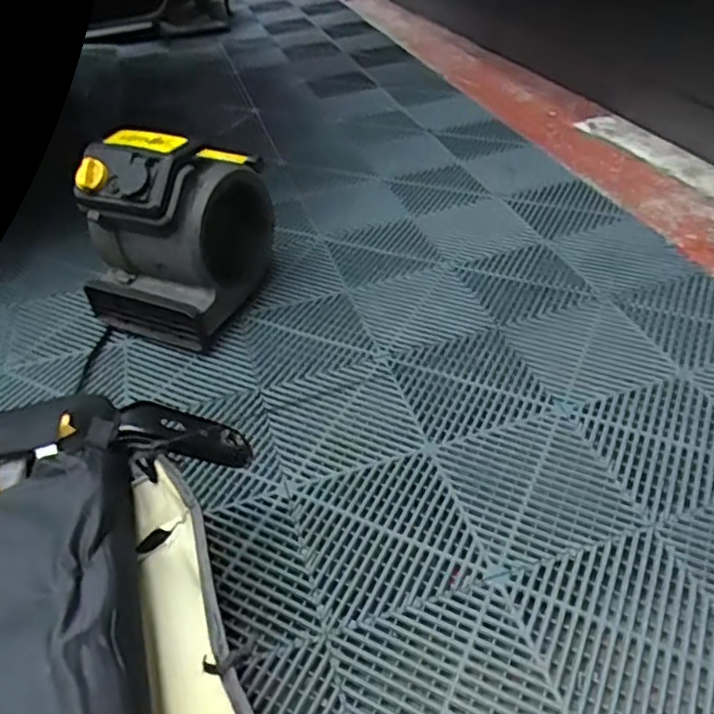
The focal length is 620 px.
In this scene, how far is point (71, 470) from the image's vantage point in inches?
21.09

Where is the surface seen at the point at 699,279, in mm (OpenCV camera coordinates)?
(560, -126, 1021)

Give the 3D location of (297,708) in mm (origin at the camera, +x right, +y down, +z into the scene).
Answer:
(-58, 342, 609)

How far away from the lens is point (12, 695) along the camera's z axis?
40.4 cm

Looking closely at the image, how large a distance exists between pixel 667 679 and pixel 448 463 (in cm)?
32.4

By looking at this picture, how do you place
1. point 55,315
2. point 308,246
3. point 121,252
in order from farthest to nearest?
point 308,246, point 55,315, point 121,252

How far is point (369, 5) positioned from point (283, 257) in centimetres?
165.3

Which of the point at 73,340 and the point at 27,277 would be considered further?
the point at 27,277

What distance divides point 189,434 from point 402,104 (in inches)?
49.21

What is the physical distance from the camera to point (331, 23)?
7.381 feet

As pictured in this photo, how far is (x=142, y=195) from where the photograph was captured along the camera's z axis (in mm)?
858

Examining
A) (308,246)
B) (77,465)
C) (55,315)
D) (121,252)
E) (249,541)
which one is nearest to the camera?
(77,465)

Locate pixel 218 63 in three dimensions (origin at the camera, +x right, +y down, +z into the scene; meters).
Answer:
(-0.458, -0.967, 2.059)

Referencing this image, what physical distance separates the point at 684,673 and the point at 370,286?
2.313ft

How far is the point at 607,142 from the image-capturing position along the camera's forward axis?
4.534 feet

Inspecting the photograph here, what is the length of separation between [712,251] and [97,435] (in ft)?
3.382

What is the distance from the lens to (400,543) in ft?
2.396

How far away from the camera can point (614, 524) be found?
72.8 centimetres

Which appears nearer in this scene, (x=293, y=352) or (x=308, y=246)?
(x=293, y=352)

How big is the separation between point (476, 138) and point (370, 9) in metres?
1.244

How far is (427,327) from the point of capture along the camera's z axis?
39.11 inches

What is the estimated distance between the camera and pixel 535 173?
1.300 metres
